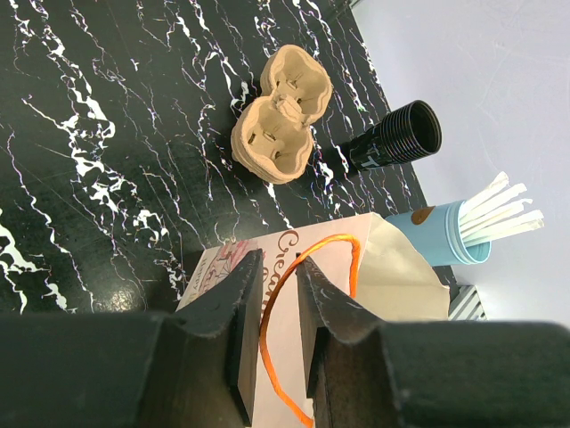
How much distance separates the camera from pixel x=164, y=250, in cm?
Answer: 42.0 cm, roughly.
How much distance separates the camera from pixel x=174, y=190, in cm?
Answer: 44.0 cm, roughly.
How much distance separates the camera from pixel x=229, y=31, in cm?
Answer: 53.6 cm, roughly.
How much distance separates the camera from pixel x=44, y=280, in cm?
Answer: 34.5 cm, roughly.
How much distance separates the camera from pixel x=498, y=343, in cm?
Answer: 3.3 cm, roughly.
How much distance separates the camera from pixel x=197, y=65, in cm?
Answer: 49.2 cm, roughly.
